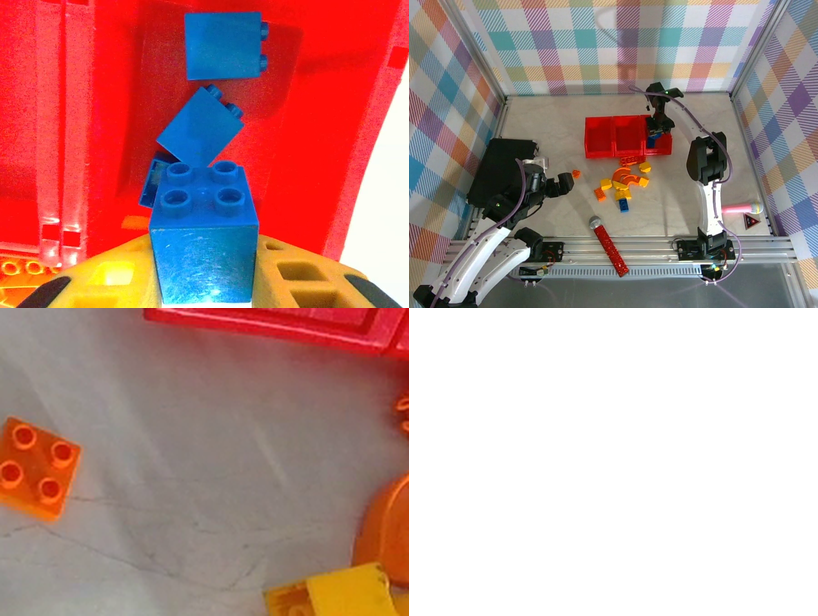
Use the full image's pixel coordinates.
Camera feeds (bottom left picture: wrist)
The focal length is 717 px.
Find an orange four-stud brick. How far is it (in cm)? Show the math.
Position in the image: (31, 467)
Edge pixels: (17, 508), (48, 430)
Apparent size = √((48 − 17)² + (508 − 430)²) = 84 px
Actual size ≈ 3.3 cm
Distance from the camera = focal length × actual size / apparent size = 717 × 3.3 / 84 = 28.2 cm
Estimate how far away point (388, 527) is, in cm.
32.2
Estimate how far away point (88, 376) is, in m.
0.30
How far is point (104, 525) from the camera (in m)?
0.29
